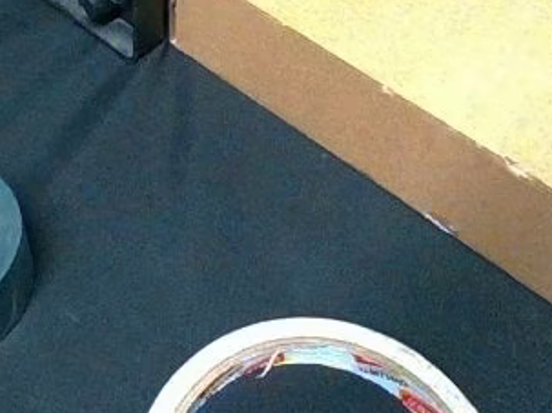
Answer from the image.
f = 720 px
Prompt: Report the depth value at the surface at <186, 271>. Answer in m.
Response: 0.212m

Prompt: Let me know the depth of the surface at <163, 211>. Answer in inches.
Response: 8.8in

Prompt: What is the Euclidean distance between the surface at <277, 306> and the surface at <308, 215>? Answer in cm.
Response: 3.5cm

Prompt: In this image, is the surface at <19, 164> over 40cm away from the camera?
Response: no

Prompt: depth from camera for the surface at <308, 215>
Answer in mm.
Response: 229mm

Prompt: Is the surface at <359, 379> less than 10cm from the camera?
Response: no

